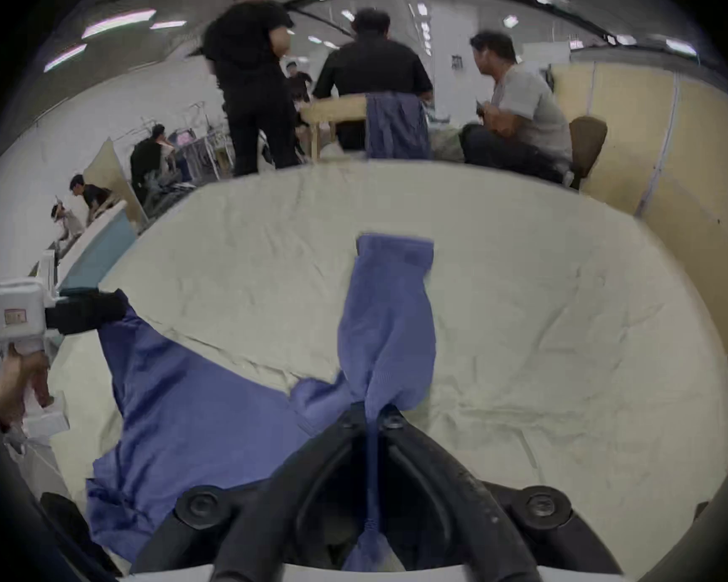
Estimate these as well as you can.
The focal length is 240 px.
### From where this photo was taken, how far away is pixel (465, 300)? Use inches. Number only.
11.7

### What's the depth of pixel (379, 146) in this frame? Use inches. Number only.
32.9

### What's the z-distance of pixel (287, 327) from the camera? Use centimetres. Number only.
30.1

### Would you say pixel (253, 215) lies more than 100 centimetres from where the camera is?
no

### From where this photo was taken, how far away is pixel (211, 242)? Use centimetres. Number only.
50.5

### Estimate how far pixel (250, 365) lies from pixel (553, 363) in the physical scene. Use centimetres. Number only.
37.0

